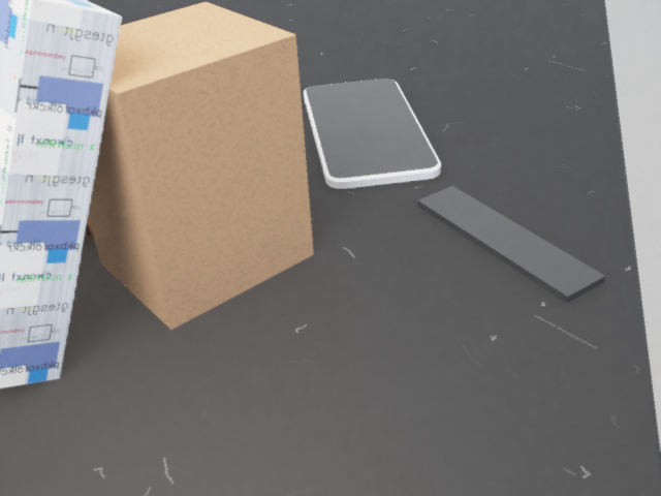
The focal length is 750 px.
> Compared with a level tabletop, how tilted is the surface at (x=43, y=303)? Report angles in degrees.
90 degrees
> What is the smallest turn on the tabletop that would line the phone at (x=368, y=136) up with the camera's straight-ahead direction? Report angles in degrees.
6 degrees
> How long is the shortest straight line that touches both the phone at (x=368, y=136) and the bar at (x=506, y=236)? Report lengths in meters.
0.019 metres
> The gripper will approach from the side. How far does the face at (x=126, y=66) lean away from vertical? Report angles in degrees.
90 degrees
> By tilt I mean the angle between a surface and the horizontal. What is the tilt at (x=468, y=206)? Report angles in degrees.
0 degrees
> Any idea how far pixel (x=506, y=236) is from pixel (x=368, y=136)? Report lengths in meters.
0.146 metres
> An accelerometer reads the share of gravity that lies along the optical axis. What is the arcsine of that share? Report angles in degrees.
35 degrees
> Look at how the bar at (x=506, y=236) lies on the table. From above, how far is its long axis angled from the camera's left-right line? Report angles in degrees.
56 degrees
